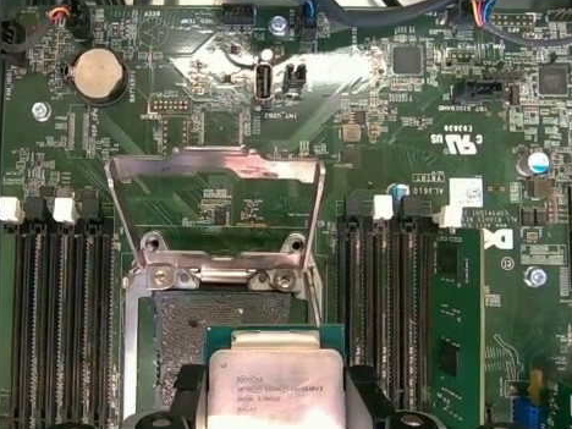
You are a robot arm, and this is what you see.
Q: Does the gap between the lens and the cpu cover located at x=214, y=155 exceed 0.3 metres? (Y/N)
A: N.
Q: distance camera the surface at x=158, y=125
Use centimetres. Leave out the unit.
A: 18.8
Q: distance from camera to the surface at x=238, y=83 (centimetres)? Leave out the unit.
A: 19.0
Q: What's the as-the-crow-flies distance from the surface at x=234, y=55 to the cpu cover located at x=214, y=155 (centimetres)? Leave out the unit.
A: 4.1
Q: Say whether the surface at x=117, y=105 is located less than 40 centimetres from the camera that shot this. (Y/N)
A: Y.
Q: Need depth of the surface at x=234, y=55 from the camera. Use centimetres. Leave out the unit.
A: 19.1
